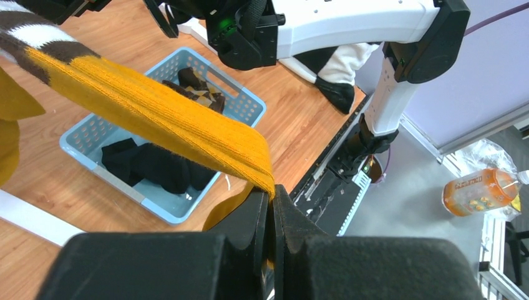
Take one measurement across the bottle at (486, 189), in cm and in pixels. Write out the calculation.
Actual size ≈ 9.9 cm
Edges: (481, 170), (491, 208)
Apparent size = sqrt((491 - 481)^2 + (208 - 170)^2) = 39 px
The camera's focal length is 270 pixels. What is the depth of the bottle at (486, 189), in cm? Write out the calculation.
Distance = focal length * actual size / apparent size = 270 * 9.9 / 39 = 68.5 cm
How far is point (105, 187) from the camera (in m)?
0.439
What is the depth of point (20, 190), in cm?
39.2
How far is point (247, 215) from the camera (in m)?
0.093
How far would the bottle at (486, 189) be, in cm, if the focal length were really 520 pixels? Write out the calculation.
Distance = focal length * actual size / apparent size = 520 * 9.9 / 39 = 132.0 cm
